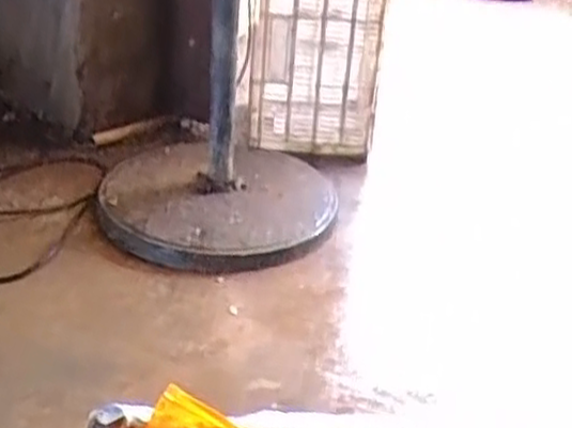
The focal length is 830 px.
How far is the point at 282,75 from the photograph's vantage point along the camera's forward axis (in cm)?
191.8

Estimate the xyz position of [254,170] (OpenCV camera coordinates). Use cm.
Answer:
(-6.1, -8.6, 163.0)

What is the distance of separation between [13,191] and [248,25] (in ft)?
1.961

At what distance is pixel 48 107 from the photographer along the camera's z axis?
73.32 inches

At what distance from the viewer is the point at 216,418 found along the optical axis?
689mm

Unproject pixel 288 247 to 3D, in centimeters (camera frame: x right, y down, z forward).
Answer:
(0.4, 5.6, 140.8)

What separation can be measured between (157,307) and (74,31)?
0.730 m

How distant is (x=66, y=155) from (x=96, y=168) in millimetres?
65

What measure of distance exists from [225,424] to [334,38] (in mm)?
1458

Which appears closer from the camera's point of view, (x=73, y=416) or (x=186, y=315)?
(x=73, y=416)

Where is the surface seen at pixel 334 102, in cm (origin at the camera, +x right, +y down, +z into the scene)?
(11.1, -25.7, 190.4)

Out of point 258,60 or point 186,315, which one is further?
point 258,60

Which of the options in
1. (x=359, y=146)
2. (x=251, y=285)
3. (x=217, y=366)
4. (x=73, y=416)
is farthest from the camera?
(x=359, y=146)

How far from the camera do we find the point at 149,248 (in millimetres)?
1375

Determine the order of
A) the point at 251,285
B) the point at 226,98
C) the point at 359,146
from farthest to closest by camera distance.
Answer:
the point at 359,146 → the point at 226,98 → the point at 251,285

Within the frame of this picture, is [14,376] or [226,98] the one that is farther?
[226,98]

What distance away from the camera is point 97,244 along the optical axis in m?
1.419

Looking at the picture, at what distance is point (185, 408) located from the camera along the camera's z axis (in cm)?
69.2

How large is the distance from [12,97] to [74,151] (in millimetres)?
307

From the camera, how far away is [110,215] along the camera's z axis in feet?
4.841

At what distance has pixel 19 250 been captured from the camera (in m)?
1.407

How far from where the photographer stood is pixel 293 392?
113.6cm

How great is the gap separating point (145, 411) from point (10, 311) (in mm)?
600
